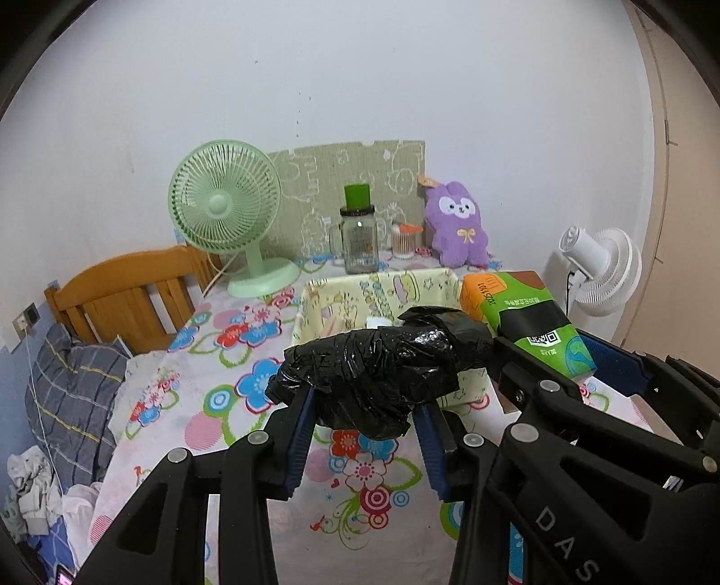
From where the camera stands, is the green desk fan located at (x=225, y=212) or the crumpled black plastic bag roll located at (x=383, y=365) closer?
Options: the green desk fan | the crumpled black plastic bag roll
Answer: the crumpled black plastic bag roll
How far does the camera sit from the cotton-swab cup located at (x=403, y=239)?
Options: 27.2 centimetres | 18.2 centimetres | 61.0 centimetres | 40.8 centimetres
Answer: 61.0 centimetres
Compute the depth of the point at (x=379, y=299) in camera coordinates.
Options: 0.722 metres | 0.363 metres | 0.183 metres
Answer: 0.363 metres
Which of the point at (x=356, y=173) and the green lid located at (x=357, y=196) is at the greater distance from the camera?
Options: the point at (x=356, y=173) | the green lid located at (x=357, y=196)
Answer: the point at (x=356, y=173)
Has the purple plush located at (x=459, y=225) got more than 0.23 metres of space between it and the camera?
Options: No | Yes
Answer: Yes
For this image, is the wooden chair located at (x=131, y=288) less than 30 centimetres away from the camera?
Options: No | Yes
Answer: No
